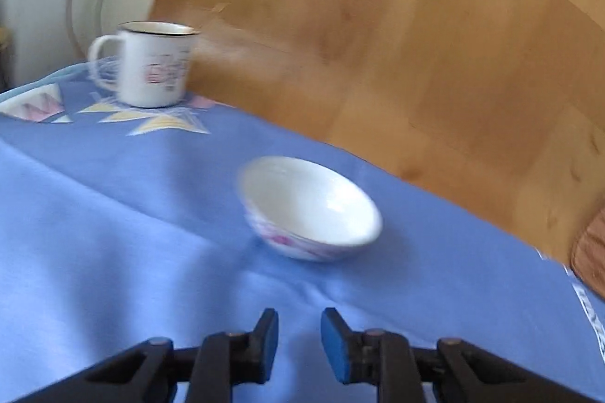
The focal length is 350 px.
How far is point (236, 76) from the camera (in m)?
0.408
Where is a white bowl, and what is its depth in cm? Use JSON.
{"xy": [311, 207], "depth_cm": 24.7}
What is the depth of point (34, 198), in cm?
18.3
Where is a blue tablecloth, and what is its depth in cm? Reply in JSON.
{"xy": [87, 242], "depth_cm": 17.7}
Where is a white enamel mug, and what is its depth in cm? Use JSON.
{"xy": [152, 63], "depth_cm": 29.7}
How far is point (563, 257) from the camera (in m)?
0.414
